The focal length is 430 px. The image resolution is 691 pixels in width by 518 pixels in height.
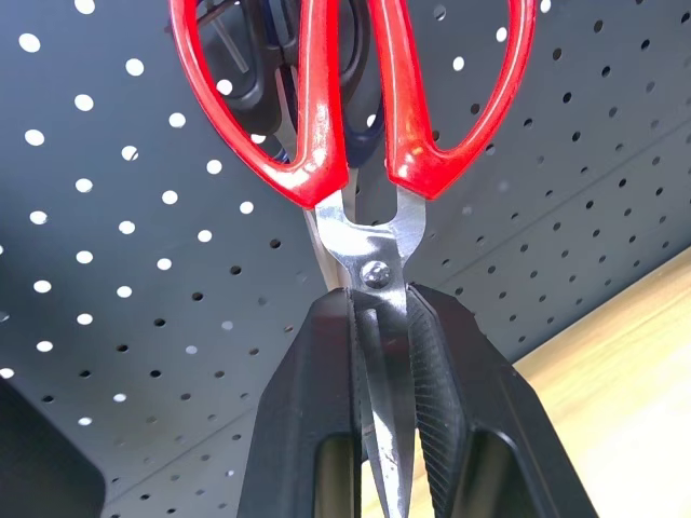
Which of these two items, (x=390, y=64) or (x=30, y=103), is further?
(x=30, y=103)

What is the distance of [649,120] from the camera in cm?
25.8

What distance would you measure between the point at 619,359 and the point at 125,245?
0.299m

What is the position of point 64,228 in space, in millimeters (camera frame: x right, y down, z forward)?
(-122, -14, 181)

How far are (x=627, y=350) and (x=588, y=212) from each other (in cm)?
9.5

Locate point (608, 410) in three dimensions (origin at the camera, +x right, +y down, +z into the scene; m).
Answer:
(0.160, 0.092, 0.256)

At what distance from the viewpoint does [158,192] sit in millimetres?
184

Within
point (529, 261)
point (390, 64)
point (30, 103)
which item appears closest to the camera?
point (390, 64)

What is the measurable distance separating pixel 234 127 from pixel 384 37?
39mm

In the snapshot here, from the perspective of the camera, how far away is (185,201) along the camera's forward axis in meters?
0.189

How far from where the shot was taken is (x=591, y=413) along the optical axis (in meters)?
0.259

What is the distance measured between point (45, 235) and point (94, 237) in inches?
0.74

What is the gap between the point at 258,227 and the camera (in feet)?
0.671

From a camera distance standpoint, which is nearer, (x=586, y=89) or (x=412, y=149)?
(x=412, y=149)

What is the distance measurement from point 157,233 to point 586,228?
0.270 m

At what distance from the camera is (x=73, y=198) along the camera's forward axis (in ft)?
0.578

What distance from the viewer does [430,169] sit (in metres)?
0.096

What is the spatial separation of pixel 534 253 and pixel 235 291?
0.196 metres

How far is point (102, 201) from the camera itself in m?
0.180

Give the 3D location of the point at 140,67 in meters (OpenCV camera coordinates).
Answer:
(-0.078, -0.074, 0.161)

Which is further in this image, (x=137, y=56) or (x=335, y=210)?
(x=137, y=56)

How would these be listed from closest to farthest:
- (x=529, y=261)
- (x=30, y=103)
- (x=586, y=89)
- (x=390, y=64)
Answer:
1. (x=390, y=64)
2. (x=30, y=103)
3. (x=586, y=89)
4. (x=529, y=261)

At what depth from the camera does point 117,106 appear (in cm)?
16.5
